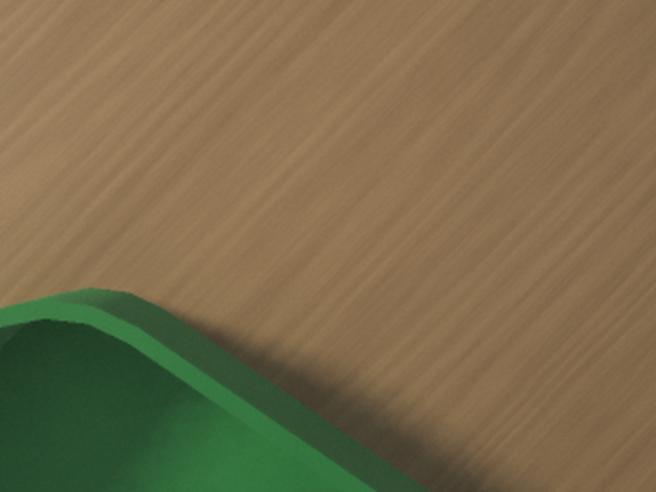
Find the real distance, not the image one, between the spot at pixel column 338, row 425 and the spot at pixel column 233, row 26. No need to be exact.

109 millimetres.

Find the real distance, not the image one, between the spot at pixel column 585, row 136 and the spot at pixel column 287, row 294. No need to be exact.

89 millimetres.

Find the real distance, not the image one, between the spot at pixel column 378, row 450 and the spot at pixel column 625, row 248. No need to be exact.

84 millimetres.

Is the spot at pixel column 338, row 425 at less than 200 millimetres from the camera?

Yes.

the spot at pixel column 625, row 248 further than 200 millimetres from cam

No.

